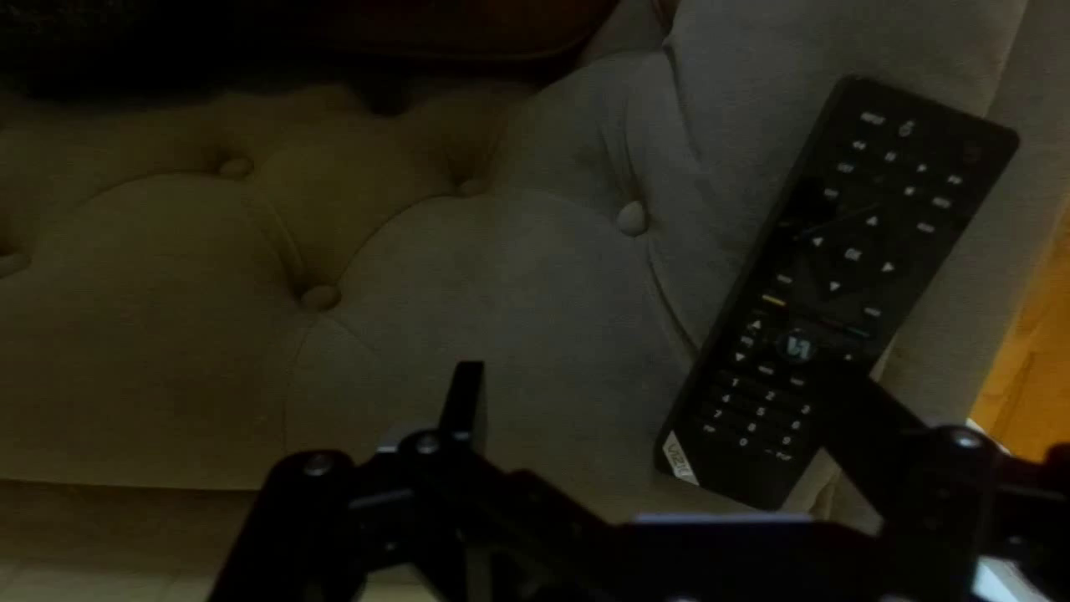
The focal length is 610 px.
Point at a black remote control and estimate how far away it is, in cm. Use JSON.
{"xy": [904, 160], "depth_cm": 19.8}
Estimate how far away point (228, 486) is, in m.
0.278
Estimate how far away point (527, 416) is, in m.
0.268
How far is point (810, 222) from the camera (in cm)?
21.1
